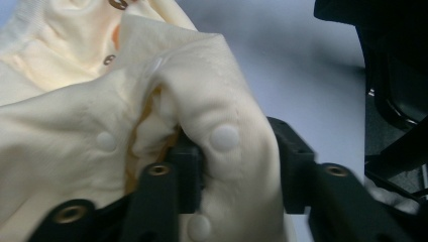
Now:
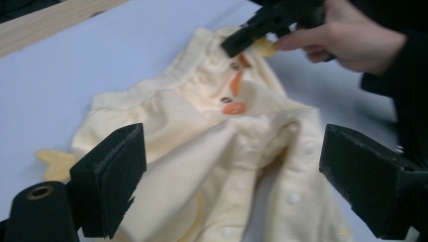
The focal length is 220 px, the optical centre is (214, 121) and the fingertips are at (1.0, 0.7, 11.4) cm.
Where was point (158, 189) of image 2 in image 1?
out of view
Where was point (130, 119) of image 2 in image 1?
out of view
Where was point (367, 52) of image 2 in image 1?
out of view
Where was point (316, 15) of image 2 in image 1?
out of view
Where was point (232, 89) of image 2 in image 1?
[114, 39]
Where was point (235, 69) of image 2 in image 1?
[120, 7]
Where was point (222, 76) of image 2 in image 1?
[91, 20]
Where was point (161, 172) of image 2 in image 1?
out of view
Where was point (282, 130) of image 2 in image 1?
[153, 103]
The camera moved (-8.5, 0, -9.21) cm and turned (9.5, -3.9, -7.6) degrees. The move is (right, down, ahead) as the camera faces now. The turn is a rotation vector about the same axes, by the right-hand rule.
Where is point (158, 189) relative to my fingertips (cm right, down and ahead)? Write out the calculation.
Same point in image 1: out of view, so can't triangulate
Depth ≈ 15.6 cm
Right of the camera = (x - centre x) * depth / focal length = (158 - 214) * 15.6 / 220 = -4.0 cm
Down from the camera = (y - centre y) * depth / focal length = (189 - 121) * 15.6 / 220 = 4.8 cm
Offset = (right, down, depth) - fingertips = (-4.0, 4.8, 15.6) - (1.0, 0.7, 11.4) = (-5.0, 4.1, 4.2) cm
Between the fingers? no
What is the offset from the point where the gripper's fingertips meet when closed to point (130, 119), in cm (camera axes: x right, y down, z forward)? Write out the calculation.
Same point in image 1: out of view, so can't triangulate
Depth ≈ 23.8 cm
Right of the camera = (x - centre x) * depth / focal length = (130 - 214) * 23.8 / 220 = -9.1 cm
Down from the camera = (y - centre y) * depth / focal length = (119 - 121) * 23.8 / 220 = -0.2 cm
Offset = (right, down, depth) - fingertips = (-9.1, -0.2, 23.8) - (1.0, 0.7, 11.4) = (-10.1, -0.9, 12.4) cm
Between the fingers? no
